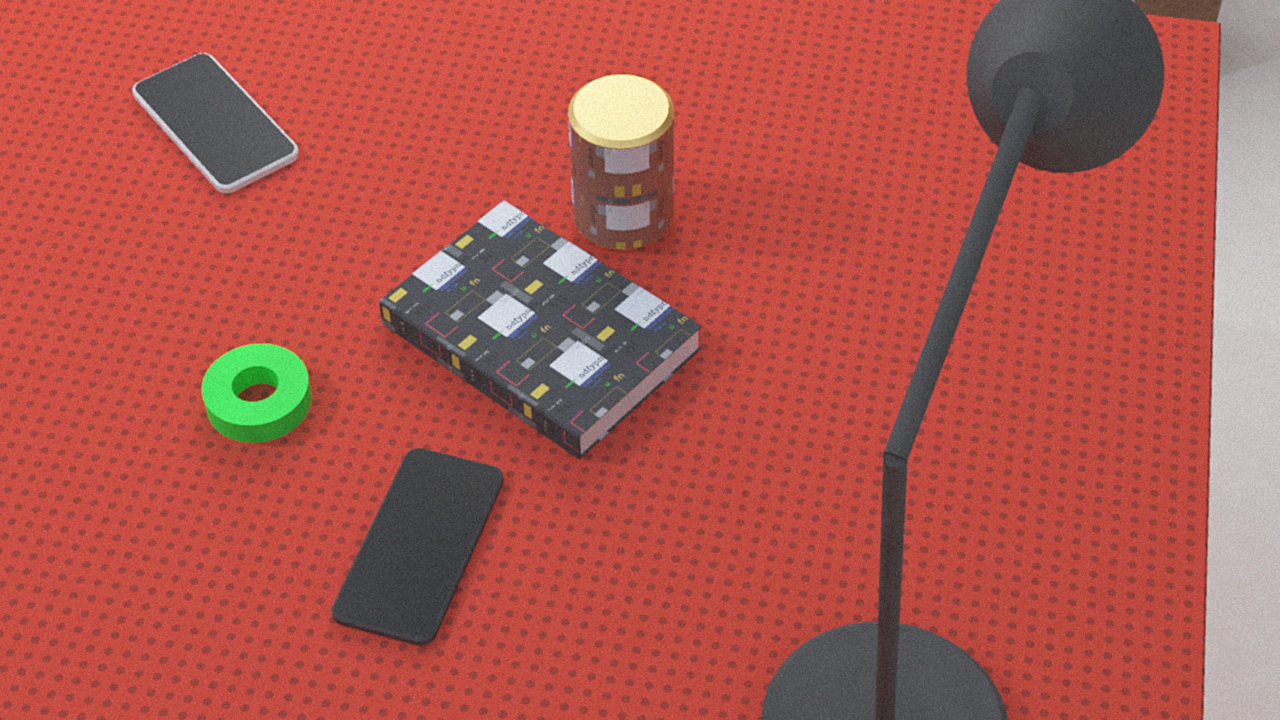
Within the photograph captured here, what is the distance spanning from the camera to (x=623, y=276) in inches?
60.67

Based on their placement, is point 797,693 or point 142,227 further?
point 142,227

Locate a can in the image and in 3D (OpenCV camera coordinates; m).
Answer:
(622,161), at (-0.012, -0.137, 1.517)

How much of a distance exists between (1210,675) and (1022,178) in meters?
0.761

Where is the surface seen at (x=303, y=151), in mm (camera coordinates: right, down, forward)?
(-255, -158, 1660)

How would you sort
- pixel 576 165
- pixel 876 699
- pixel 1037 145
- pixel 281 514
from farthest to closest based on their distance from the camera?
pixel 576 165
pixel 281 514
pixel 876 699
pixel 1037 145

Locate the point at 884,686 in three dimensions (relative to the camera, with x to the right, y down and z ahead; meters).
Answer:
(0.139, 0.186, 1.250)

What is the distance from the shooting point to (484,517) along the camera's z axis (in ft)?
4.686

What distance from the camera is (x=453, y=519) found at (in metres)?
1.426

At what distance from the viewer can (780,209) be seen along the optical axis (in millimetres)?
1616

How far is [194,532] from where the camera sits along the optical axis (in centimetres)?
143.2

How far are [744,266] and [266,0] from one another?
18.85 inches

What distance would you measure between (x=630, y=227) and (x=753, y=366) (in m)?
0.140

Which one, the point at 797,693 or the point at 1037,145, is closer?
the point at 1037,145

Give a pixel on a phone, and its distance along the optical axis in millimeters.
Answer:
[418,547], 1412 millimeters

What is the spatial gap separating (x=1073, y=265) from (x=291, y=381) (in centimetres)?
56.2

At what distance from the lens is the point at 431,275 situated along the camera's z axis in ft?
5.063

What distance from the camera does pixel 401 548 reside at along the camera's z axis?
4.632 feet

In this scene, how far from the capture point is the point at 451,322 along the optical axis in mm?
1515
